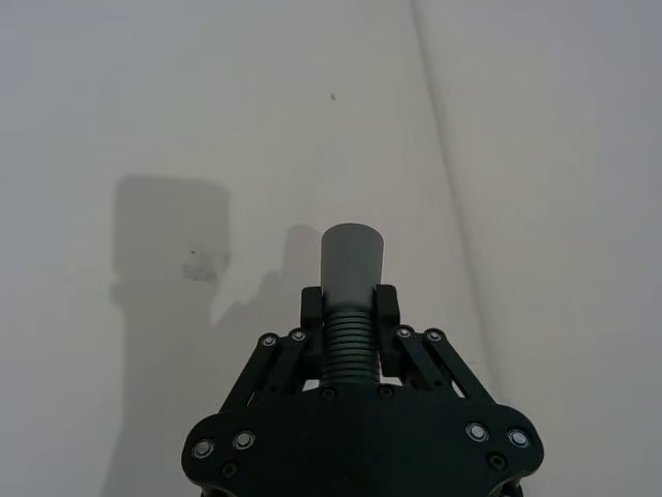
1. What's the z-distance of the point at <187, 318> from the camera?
roughly 8.5 in
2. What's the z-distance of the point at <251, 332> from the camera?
roughly 9.3 in
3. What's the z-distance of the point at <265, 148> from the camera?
roughly 10.6 in
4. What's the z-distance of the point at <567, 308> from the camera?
roughly 14.8 in
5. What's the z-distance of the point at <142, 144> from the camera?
roughly 8.6 in
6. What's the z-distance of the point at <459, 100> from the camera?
roughly 17.5 in
